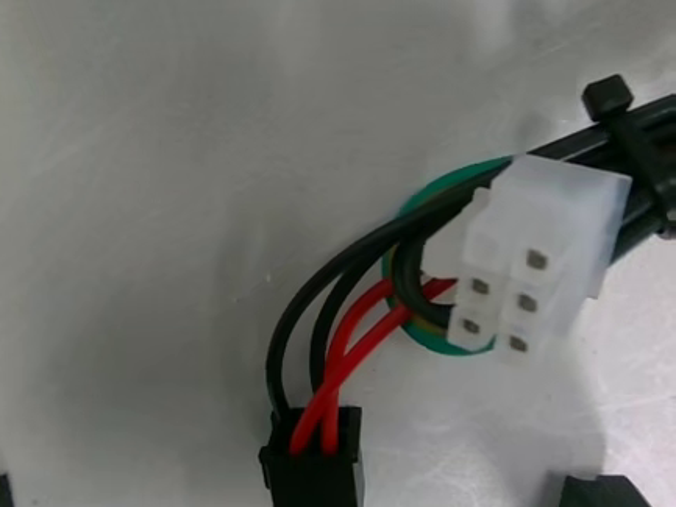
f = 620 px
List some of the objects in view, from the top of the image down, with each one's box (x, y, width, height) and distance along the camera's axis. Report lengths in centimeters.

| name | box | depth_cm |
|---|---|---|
| black cable tie | [582, 75, 94, 164] | 6.9 |
| white plastic connector | [448, 156, 183, 200] | 5.3 |

